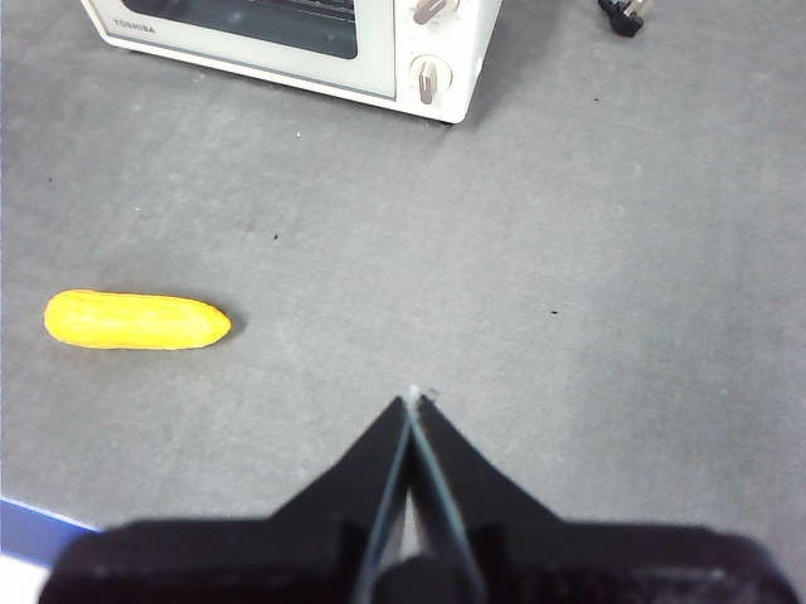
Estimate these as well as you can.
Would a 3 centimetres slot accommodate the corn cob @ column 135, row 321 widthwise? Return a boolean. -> False
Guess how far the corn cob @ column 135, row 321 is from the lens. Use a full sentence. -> The z-distance from the camera to the corn cob @ column 135, row 321 is 42.1 centimetres.
